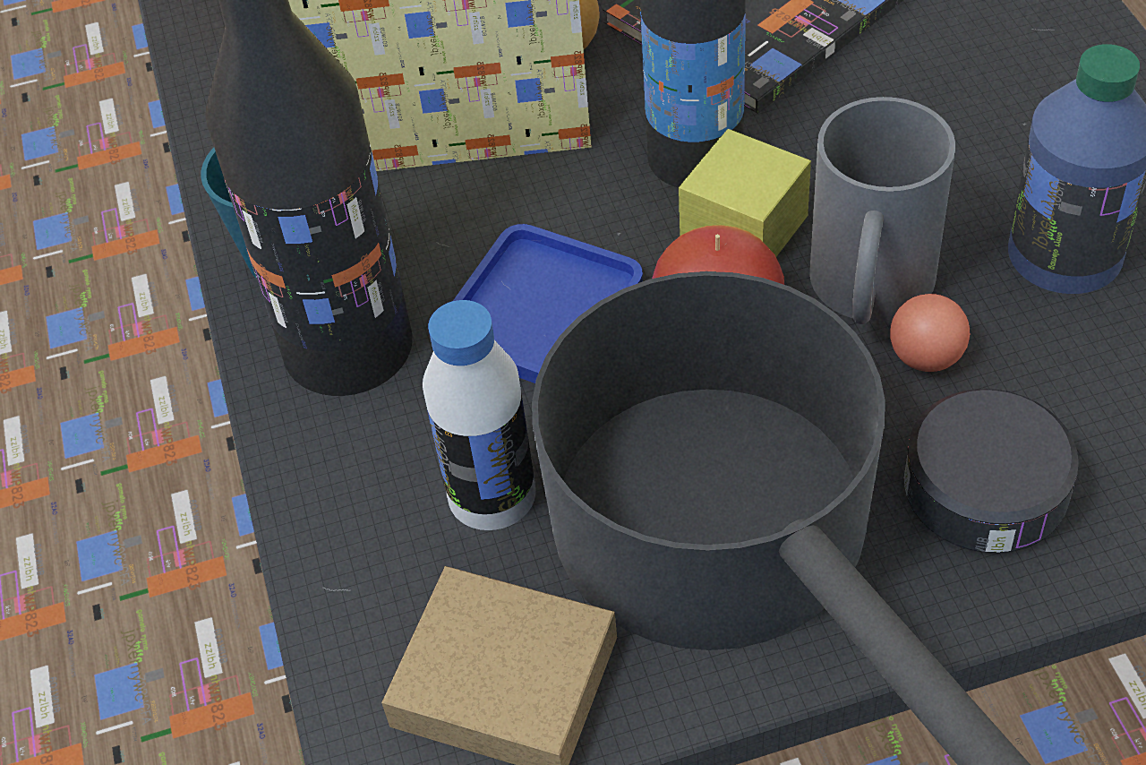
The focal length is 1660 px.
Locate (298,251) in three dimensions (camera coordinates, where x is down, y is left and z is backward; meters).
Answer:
(-0.067, 0.140, -0.851)

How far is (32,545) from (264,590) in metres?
0.307

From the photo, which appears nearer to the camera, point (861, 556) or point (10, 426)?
point (861, 556)

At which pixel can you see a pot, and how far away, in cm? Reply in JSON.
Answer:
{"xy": [726, 460], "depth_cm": 89.2}

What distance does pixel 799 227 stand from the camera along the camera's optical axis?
3.284 ft

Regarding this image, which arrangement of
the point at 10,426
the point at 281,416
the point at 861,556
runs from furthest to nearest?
the point at 10,426 > the point at 281,416 > the point at 861,556

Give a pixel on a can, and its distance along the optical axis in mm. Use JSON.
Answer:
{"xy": [990, 470], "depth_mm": 839}

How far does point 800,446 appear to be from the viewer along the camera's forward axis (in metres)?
0.895

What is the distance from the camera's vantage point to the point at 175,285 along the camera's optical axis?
2302 millimetres

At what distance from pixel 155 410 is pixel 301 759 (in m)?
0.556

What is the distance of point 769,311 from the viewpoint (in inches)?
33.95

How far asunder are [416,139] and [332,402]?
0.634 ft

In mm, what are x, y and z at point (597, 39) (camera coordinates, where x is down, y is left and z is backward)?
(-231, -17, -1122)

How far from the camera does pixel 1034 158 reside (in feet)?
2.965

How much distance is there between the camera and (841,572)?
0.732 m

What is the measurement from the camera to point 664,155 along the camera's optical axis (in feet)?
3.327

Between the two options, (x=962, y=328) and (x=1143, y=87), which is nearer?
(x=962, y=328)

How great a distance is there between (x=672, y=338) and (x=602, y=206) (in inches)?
6.41

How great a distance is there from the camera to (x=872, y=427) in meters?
0.818
